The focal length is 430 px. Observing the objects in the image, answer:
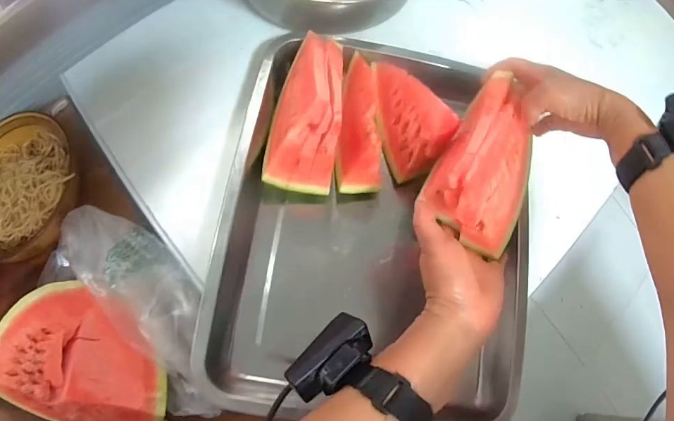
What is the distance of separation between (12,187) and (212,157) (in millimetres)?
268

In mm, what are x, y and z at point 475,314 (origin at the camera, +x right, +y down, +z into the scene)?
(101, 74, 297)

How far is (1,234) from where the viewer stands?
43.1 centimetres

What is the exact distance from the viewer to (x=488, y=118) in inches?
13.75

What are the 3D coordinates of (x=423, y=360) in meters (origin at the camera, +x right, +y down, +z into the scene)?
(0.059, 0.100, 0.276)

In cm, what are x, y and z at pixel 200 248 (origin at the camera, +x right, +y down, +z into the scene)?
(-13.5, 3.6, 41.3)

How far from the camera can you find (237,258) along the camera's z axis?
383 millimetres

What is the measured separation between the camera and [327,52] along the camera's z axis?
0.407m

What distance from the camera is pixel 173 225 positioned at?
0.419 metres

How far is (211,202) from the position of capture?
1.424 feet

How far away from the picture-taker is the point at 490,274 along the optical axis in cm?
33.8

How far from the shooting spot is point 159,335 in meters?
0.377

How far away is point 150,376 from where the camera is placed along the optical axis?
1.230 ft
